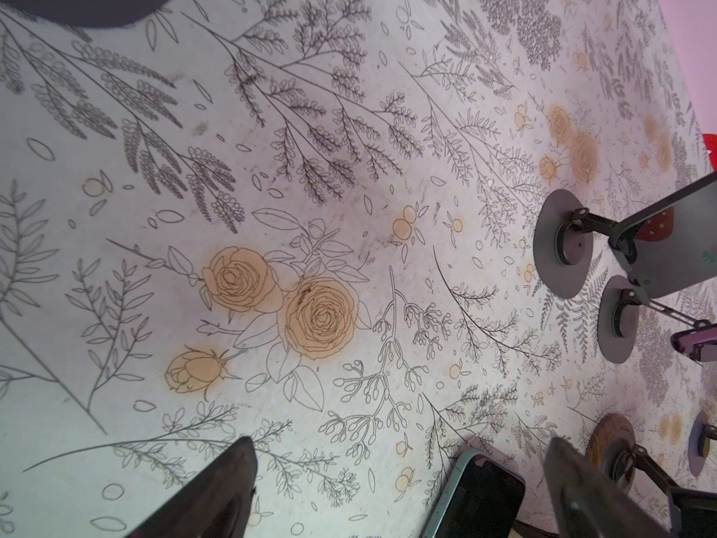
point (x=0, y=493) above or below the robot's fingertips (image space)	below
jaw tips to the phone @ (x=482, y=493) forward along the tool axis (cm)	6.1
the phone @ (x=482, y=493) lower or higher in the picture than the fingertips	lower
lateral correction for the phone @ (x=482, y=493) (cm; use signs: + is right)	5.6
